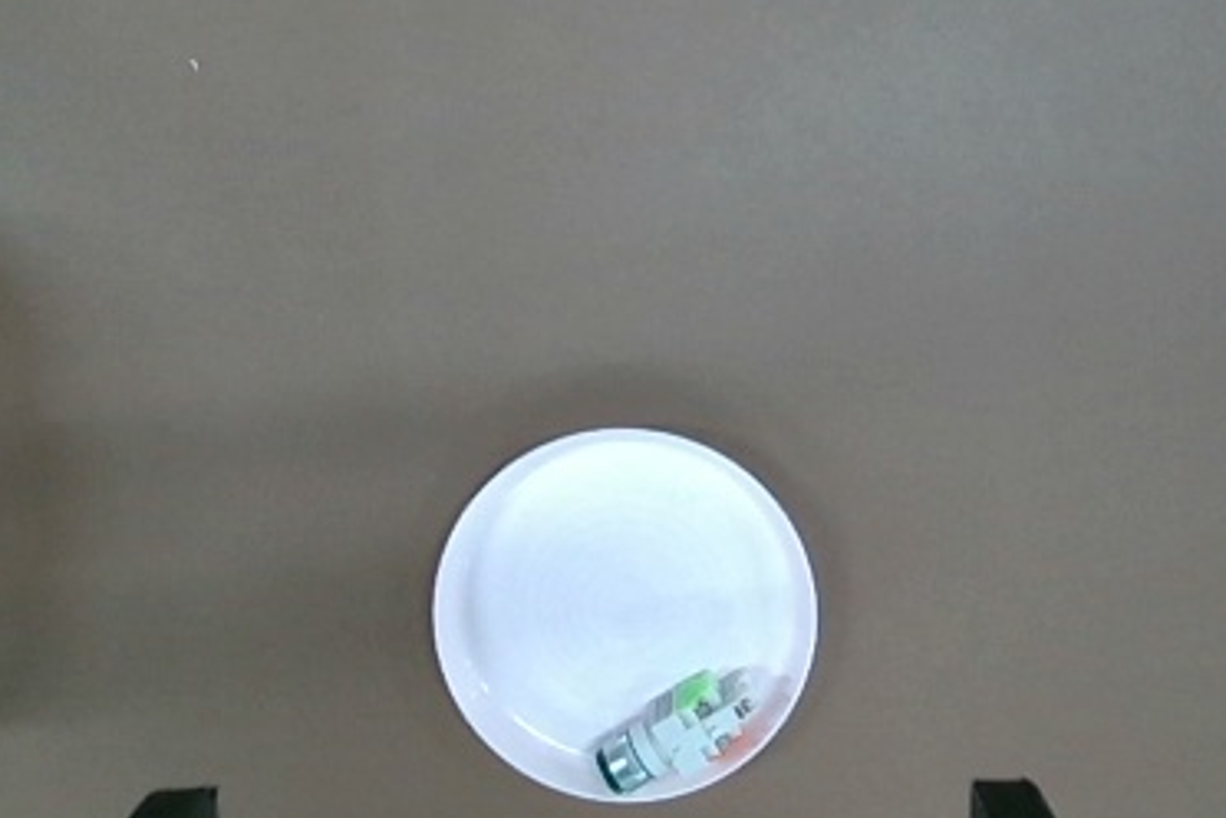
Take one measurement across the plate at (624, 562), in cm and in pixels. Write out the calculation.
Actual size ≈ 18.5 cm
Opposite edges: (433, 615), (815, 615)
Apparent size = 815 - 433 = 382 px
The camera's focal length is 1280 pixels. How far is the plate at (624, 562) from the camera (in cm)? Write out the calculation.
Depth = focal length × actual size / apparent size = 1280 × 18.5 / 382 = 62.0 cm
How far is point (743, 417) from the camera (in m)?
0.622
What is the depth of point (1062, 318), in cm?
61.5
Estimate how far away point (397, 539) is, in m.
0.630
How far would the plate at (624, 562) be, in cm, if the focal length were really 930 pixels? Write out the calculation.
Depth = focal length × actual size / apparent size = 930 × 18.5 / 382 = 45.0 cm
